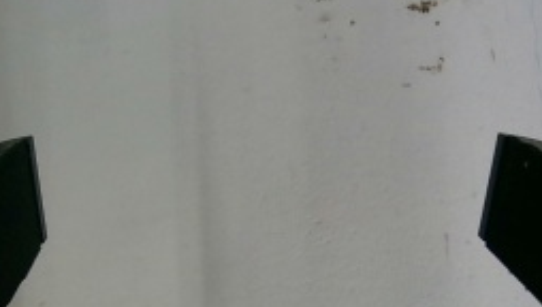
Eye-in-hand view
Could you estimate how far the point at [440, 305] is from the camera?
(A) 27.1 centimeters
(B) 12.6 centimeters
A
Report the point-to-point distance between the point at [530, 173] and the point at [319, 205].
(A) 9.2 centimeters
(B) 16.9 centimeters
B
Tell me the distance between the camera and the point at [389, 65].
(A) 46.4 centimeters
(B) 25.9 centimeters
B
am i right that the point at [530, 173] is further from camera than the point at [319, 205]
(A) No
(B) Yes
A
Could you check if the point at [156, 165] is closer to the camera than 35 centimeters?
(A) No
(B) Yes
B
